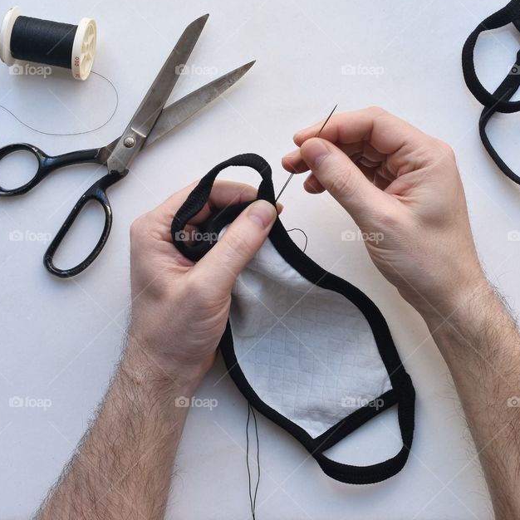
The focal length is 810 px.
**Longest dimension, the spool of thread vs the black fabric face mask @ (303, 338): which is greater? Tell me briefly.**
Probably the black fabric face mask.

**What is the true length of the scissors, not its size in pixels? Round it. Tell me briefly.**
About 0.20 metres, I think.

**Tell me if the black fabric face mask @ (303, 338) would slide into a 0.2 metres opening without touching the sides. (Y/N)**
Y

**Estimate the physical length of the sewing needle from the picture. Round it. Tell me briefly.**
About 0.08 metres.

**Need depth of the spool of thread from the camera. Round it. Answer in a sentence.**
The spool of thread sits about 0.56 metres away.

